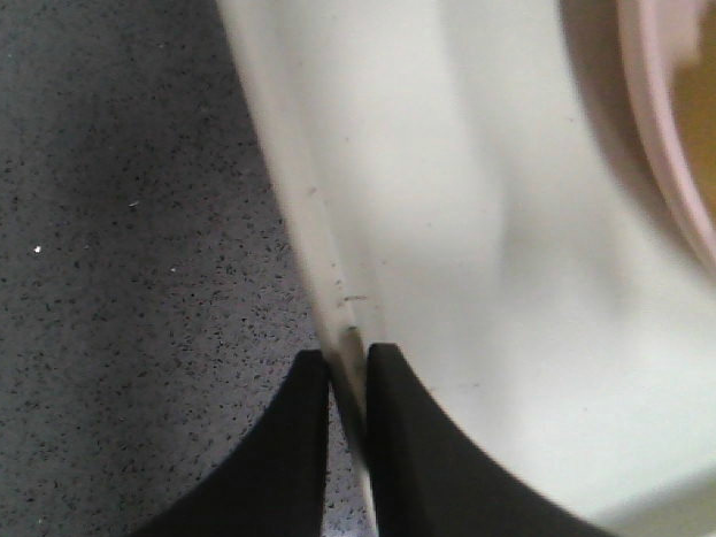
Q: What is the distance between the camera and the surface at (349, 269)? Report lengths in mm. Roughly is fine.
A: 125 mm
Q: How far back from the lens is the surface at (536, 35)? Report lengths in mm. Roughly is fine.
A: 115 mm
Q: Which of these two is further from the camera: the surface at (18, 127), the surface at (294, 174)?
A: the surface at (18, 127)
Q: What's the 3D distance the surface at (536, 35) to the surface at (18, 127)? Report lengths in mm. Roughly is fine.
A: 265 mm
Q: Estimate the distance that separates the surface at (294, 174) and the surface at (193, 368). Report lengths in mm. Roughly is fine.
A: 183 mm
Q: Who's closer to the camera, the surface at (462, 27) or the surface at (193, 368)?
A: the surface at (462, 27)
